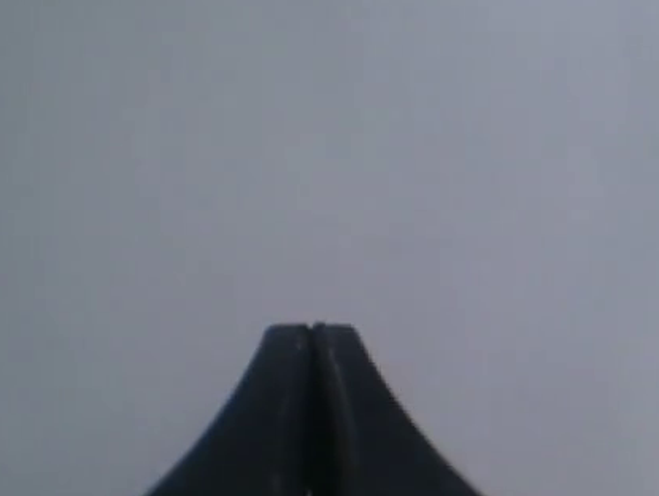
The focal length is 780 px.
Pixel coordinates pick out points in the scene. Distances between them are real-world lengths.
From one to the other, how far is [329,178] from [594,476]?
0.17 metres

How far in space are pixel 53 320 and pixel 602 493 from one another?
0.25 meters

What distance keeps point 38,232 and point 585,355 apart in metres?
0.24

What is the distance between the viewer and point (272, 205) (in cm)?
34.5

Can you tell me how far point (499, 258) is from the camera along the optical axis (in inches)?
13.69

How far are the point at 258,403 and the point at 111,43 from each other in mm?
286

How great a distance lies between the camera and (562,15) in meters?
0.34

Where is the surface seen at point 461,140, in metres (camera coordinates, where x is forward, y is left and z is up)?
(0.346, -0.059, 0.048)

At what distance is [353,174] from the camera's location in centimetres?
34.6

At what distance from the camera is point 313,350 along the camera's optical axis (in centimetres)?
10.8

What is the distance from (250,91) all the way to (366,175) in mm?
64

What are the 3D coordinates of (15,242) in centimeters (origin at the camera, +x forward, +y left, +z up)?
(34.5, 13.9, 0.3)

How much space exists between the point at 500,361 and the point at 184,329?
139 millimetres

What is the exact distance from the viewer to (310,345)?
110 millimetres

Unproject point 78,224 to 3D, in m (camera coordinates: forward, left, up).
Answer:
(0.344, 0.111, 0.010)

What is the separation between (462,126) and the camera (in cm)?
34.6

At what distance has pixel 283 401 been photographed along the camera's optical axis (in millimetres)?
94

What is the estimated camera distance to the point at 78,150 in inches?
13.50
